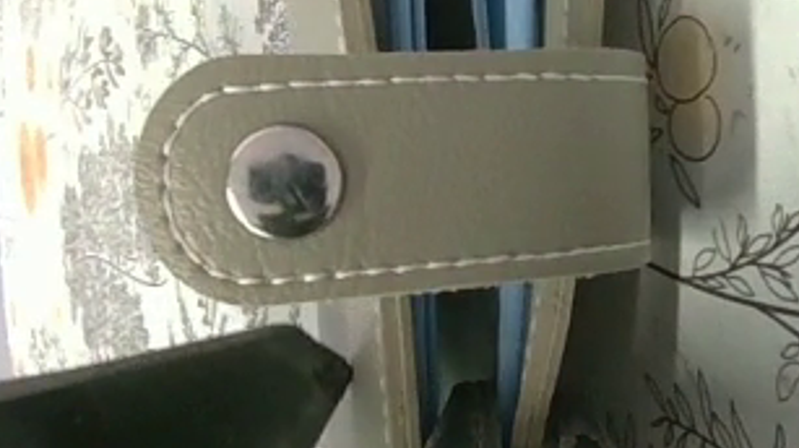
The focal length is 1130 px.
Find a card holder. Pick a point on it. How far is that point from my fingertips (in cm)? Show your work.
Where the fingertips would meet: pixel (530, 417), depth ≈ 14.9 cm
Card holder: pixel (454, 175), depth ≈ 10.2 cm
Ahead = object depth − fingertip depth = 10.2 − 14.9 = -4.7 cm
Right of the fingertips ≈ -0.7 cm
Down from the fingertips ≈ -2.8 cm
Straight-line distance = √(ahead² + right² + down²) = √((-4.7)² + (-0.7)² + (-2.8)²) = 5.5 cm
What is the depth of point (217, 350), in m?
0.156
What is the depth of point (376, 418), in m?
0.133
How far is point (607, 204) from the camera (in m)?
0.109
